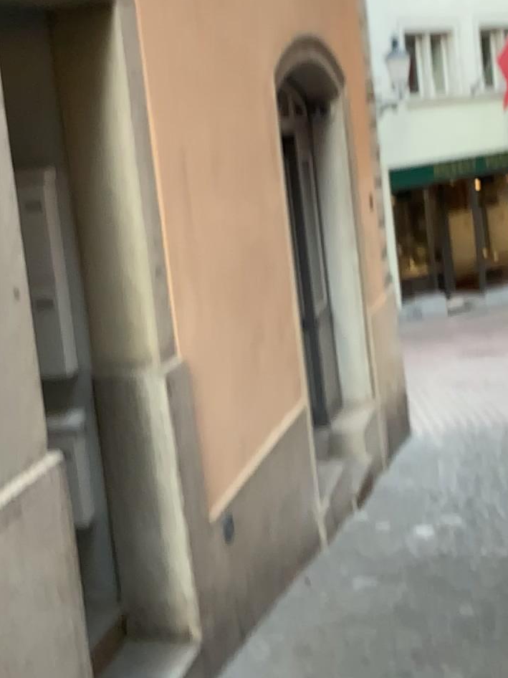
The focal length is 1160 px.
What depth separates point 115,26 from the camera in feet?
13.5

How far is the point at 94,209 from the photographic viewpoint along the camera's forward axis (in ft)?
14.2

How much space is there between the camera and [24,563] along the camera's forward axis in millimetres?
3136

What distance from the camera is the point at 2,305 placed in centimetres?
316

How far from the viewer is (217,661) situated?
4.71 metres

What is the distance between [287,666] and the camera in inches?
181

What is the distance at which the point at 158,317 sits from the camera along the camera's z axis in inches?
172

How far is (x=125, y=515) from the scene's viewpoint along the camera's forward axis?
450 cm
